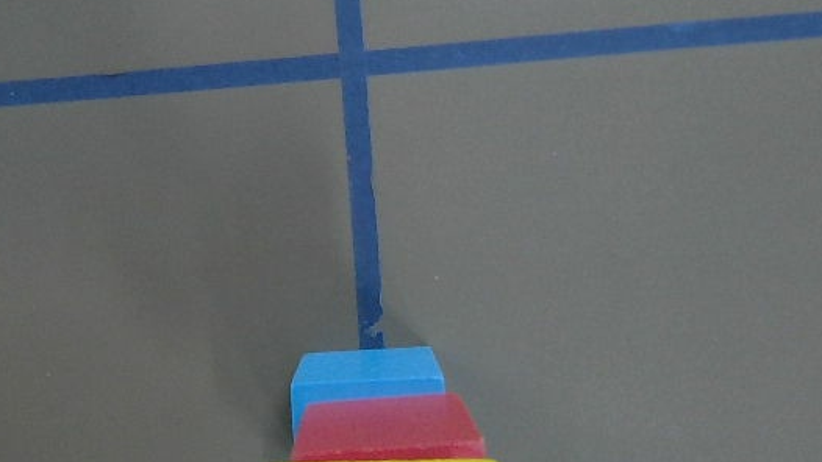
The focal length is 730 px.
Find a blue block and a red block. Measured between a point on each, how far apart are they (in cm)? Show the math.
Blue block: at (393, 372), depth ≈ 23.9 cm
Red block: at (428, 426), depth ≈ 19.6 cm
Gap in the image plane ≈ 0.8 cm
Depth gap = 23.9 − 19.6 = 4.3 cm
Total distance = √(gap in the image plane² + depth gap²) = √(0.8² + 4.3²) = 4.4 cm
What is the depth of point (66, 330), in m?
0.289
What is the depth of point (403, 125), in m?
0.281
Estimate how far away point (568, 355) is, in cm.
27.8
